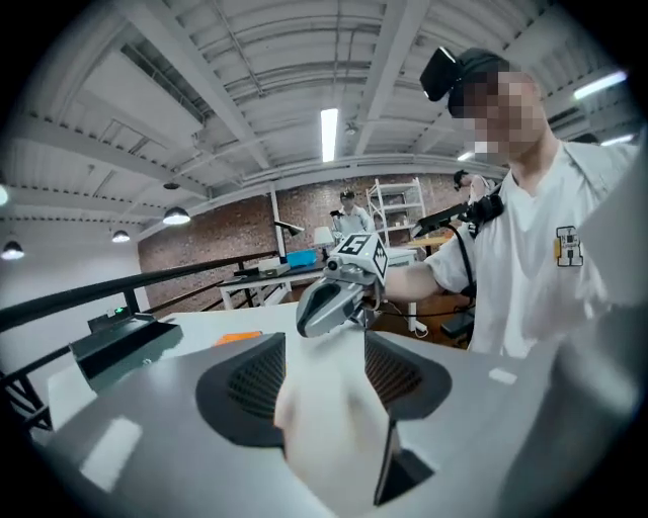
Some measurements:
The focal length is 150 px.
pixel (327,244) distance from viewpoint: 1.44 metres
pixel (213,339) depth value: 0.30 metres
pixel (249,195) depth estimate: 2.99 metres
range to pixel (301,326): 0.17 metres
nearest pick (pixel (301,273), pixel (193,248)): pixel (301,273)
pixel (213,339) distance from pixel (208,172): 3.34 metres
lens-to-pixel (208,172) distance: 2.29 metres
